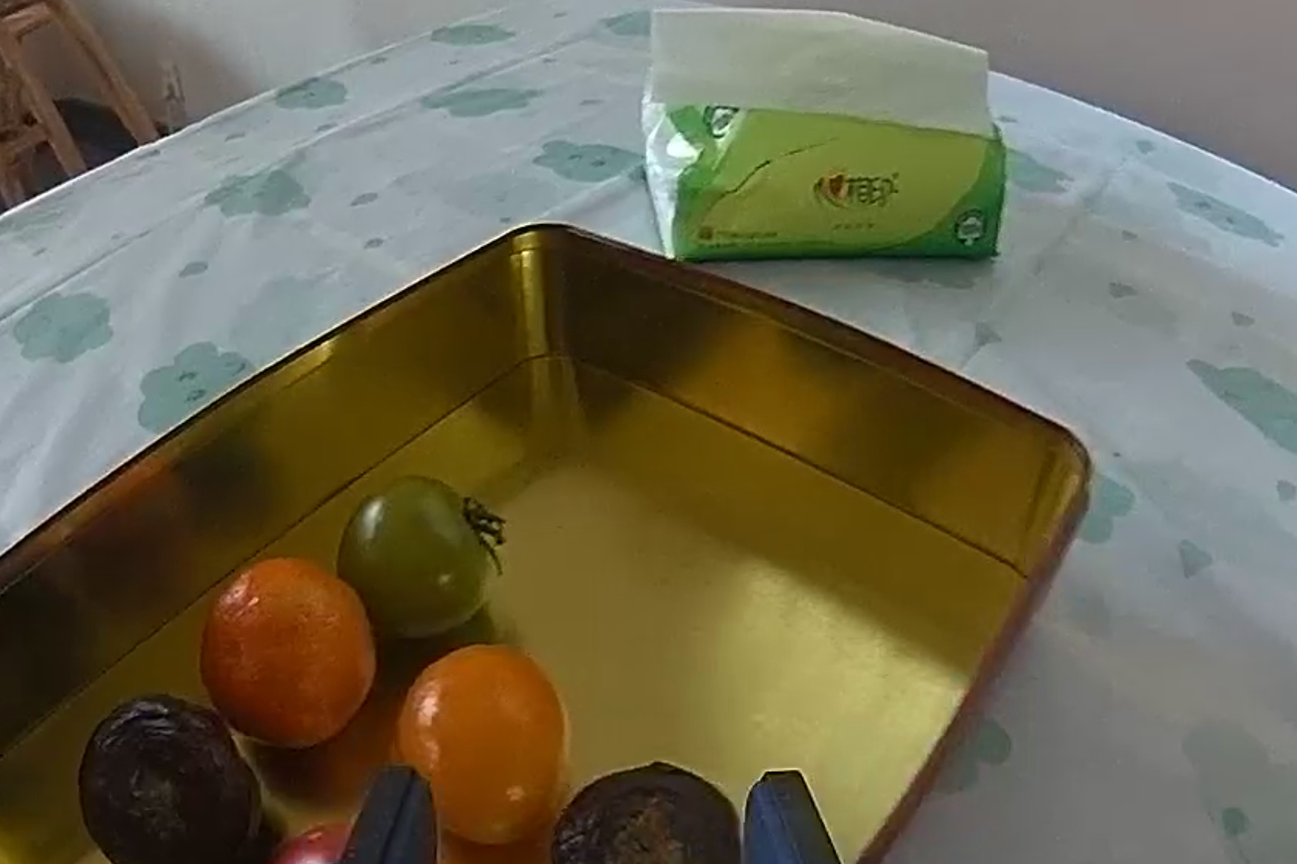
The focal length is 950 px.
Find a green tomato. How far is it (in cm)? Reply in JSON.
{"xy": [421, 542], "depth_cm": 20.9}
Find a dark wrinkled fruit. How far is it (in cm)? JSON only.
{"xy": [173, 799], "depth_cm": 17.1}
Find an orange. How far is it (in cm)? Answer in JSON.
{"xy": [284, 633], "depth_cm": 18.8}
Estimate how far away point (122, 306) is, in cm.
35.7
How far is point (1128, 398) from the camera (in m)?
0.28
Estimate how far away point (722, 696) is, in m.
0.21
